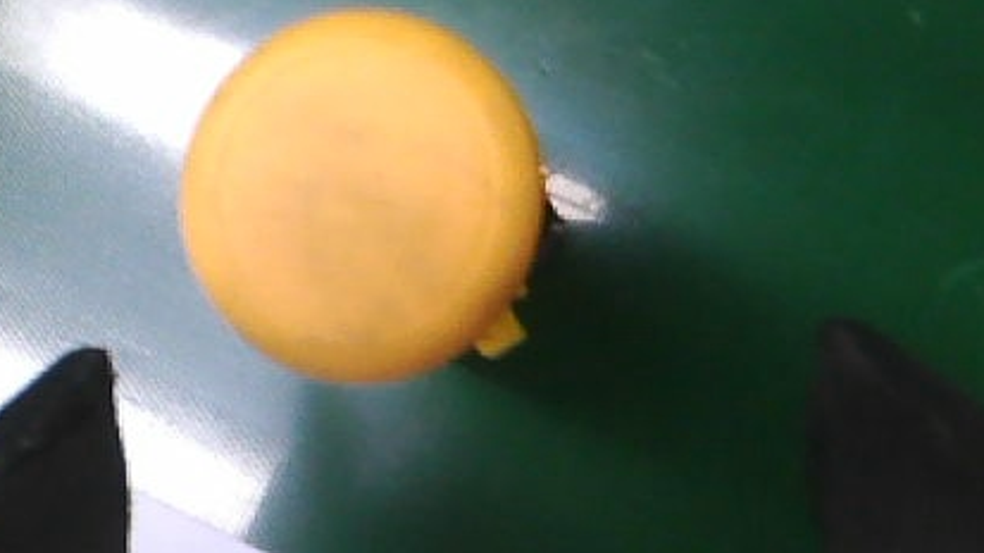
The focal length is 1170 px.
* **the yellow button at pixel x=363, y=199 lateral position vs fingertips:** left 1.1 cm
